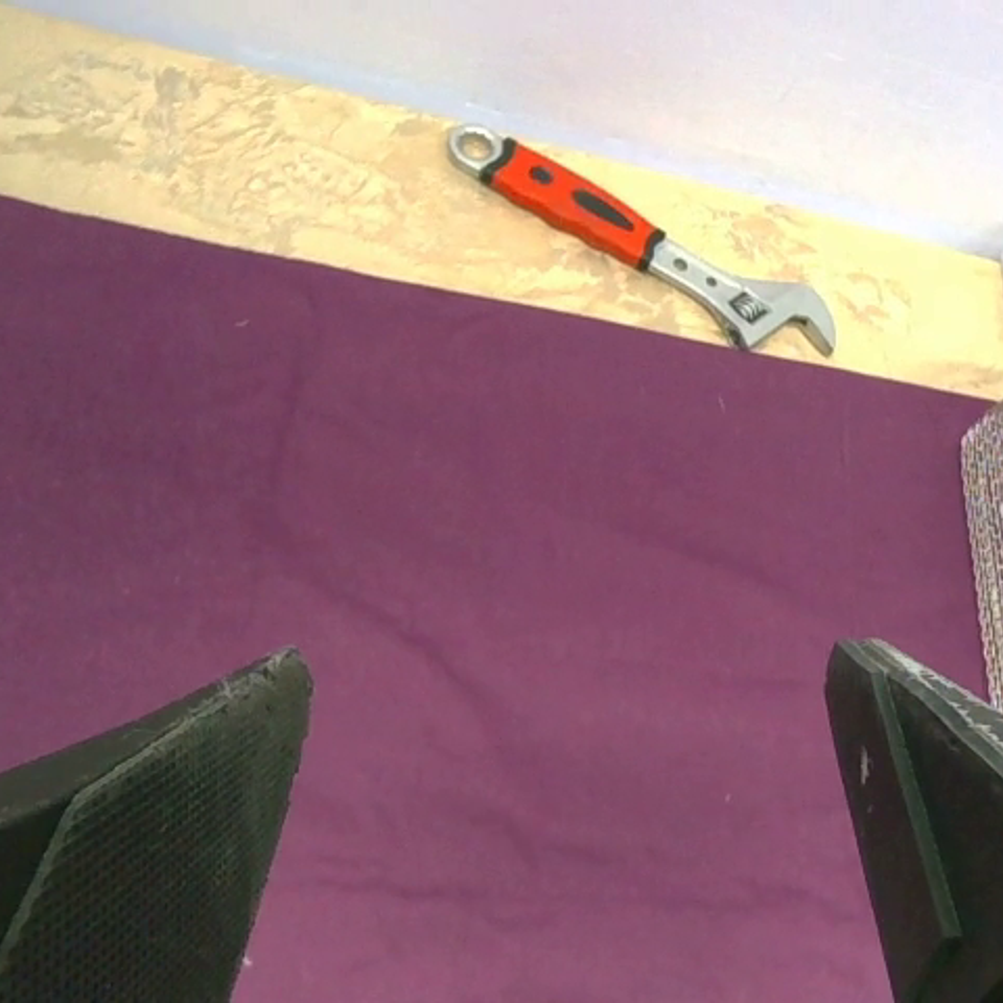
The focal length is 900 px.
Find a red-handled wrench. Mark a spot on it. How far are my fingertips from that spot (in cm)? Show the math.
Where the fingertips would meet: pixel (581, 657), depth ≈ 14.8 cm
Red-handled wrench: pixel (755, 304), depth ≈ 53.3 cm
Ahead = object depth - fingertip depth = 53.3 - 14.8 = 38.5 cm
Right of the fingertips ≈ 8.2 cm
Down from the fingertips ≈ -14.6 cm
Distance = √(ahead² + right² + down²) = √(38.5² + 8.2² + (-14.6)²) = 42.0 cm
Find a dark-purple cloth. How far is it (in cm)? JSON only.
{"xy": [132, 454], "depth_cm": 40.8}
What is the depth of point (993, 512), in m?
0.508
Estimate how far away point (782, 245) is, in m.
0.571
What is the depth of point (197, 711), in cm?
10.8
